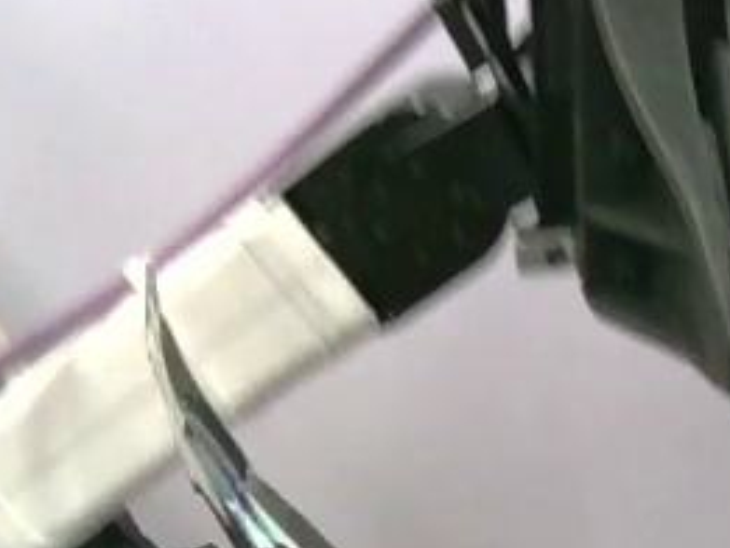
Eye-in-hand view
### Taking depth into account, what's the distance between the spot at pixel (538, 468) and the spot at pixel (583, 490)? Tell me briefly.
~1.3 inches

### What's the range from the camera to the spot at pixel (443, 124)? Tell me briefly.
Roughly 14.5 inches from the viewpoint.

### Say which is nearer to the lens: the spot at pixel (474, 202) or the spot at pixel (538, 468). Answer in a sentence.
It looks like the spot at pixel (474, 202) is nearer.

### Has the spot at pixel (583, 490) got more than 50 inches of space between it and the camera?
no

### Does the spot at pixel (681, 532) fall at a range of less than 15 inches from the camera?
no

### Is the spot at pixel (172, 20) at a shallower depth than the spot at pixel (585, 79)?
no

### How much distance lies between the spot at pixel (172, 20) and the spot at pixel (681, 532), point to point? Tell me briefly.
17.2 inches or so.

